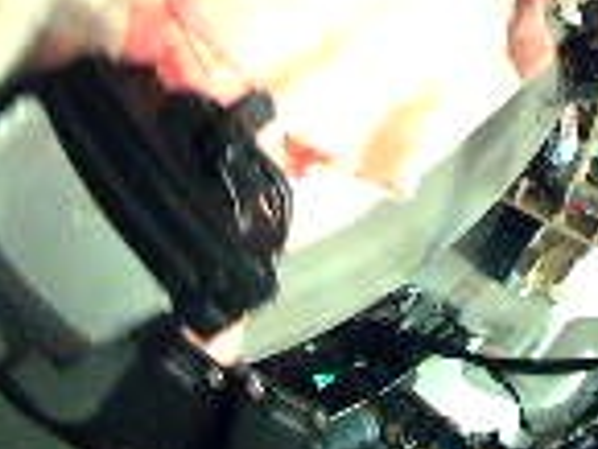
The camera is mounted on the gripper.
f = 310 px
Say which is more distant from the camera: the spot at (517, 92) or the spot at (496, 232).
Probably the spot at (496, 232).

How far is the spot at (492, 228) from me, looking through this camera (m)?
Its depth is about 2.388 m.

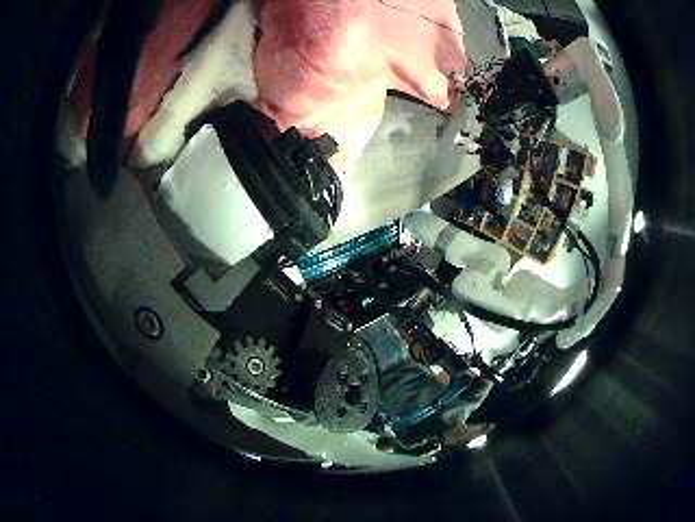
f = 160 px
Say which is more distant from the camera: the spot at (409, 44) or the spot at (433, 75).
Probably the spot at (433, 75).

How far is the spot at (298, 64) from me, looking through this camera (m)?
Its depth is about 0.135 m.

